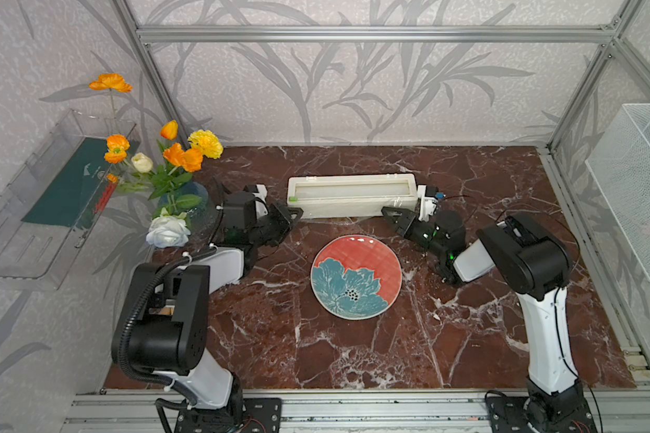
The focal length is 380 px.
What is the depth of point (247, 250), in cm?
72.0
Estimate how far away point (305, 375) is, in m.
0.81
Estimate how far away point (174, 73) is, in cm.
106.4
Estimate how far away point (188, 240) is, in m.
0.76
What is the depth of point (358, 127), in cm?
122.4
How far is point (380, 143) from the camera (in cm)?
127.1
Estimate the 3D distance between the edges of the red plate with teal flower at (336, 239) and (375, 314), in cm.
20.8
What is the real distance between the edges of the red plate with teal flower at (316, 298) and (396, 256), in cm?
21.7
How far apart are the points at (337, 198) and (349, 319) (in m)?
0.31
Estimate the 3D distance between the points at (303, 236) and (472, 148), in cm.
60.8
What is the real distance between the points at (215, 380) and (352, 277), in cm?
39.6
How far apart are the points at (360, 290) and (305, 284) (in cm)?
13.4
